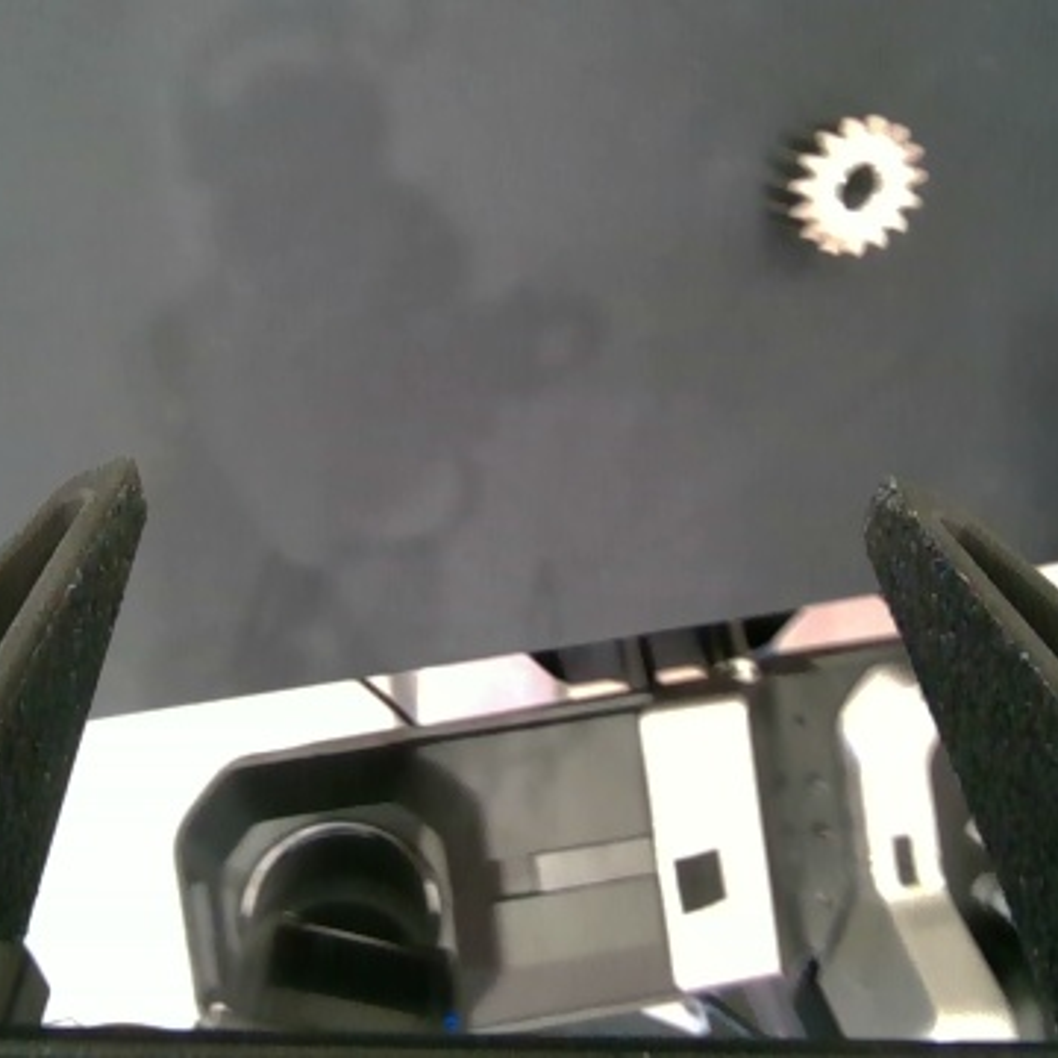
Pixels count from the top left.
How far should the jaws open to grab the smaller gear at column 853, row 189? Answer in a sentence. The real width of the smaller gear at column 853, row 189 is roughly 4.4 cm.
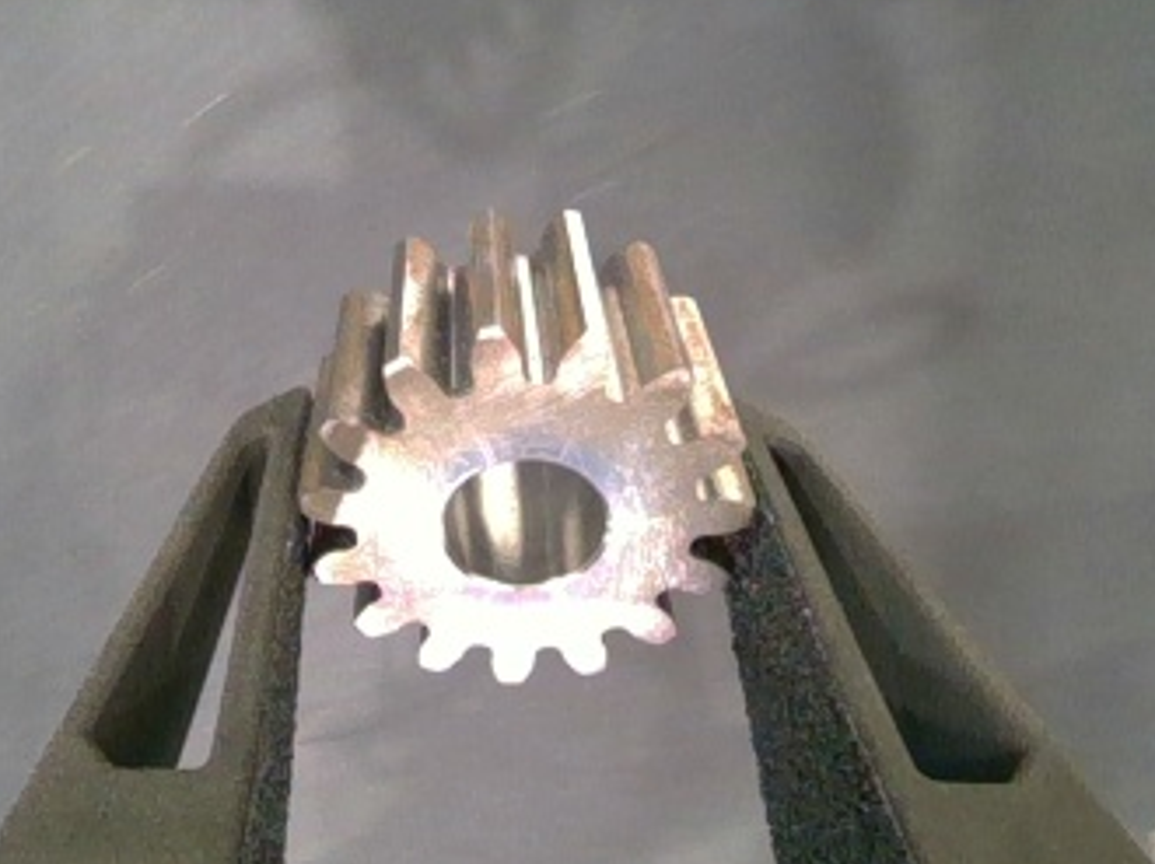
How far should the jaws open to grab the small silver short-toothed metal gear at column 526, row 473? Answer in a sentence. The real width of the small silver short-toothed metal gear at column 526, row 473 is roughly 3.9 cm.
